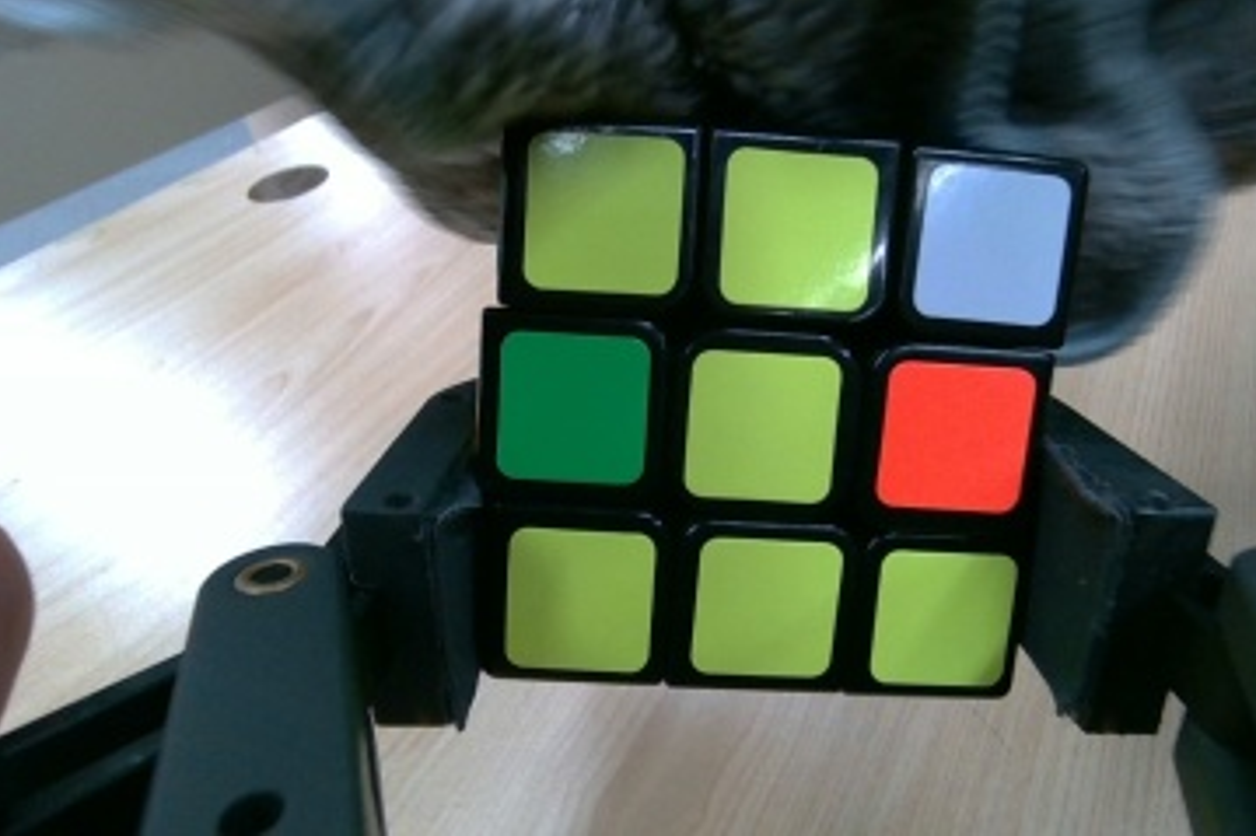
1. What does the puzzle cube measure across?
2.3 in
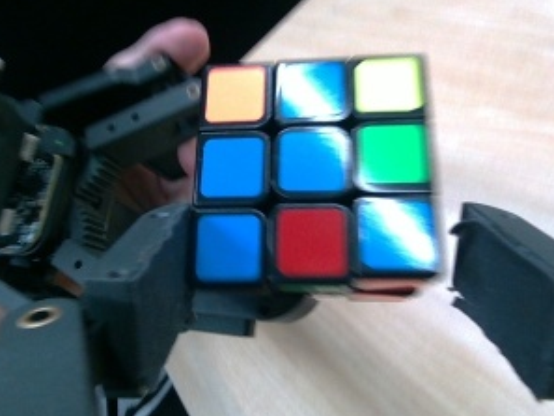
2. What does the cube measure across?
2.4 in
